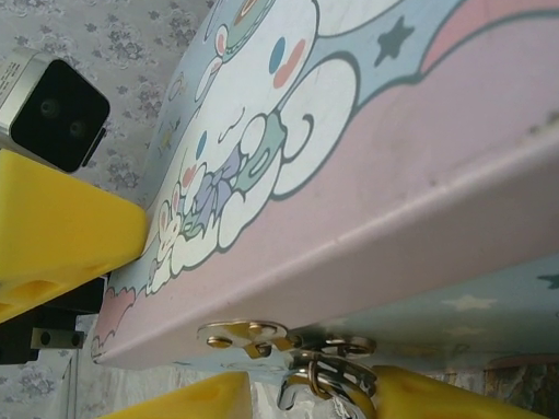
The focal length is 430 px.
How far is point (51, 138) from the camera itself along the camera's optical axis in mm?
198

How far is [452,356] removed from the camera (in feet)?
0.30

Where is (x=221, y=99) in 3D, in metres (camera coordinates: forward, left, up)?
(0.103, 0.014, 0.026)

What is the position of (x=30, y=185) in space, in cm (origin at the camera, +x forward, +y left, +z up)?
(11.1, 6.3, 0.6)

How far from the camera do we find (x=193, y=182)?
0.328 ft

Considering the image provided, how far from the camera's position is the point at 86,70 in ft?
2.02

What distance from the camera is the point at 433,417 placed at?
0.07 metres

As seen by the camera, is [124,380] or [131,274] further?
[124,380]

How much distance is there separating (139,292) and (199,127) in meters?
0.04

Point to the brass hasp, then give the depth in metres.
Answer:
[246, 335], 0.076 metres

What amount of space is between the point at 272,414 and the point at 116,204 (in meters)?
0.11

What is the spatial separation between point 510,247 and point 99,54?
2.207ft

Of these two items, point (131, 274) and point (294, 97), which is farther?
point (131, 274)

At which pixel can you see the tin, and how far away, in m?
(391,129), 0.046 m

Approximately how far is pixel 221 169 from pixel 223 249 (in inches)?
0.82

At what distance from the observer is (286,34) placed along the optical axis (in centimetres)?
8.0

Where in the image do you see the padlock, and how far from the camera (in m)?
(330, 377), 0.082 m

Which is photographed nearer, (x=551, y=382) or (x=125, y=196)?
(x=551, y=382)

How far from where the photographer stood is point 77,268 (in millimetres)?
113

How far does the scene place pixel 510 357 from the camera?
87mm
